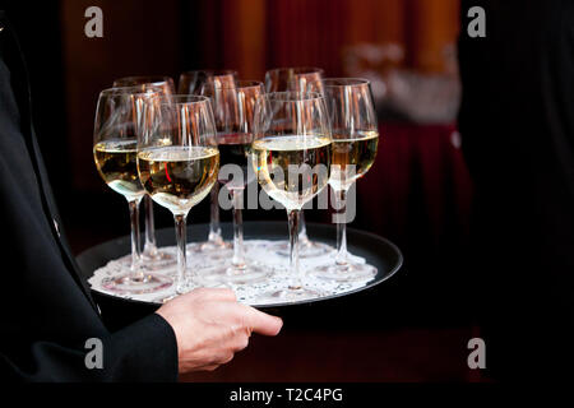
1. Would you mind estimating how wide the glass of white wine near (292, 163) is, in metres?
about 0.072 metres
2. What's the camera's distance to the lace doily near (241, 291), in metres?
about 1.284 metres
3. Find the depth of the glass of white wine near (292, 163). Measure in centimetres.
about 122.0 centimetres
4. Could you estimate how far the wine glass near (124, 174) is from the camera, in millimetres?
about 1283 millimetres
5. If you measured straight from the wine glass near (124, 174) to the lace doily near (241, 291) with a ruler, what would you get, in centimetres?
about 16.9 centimetres
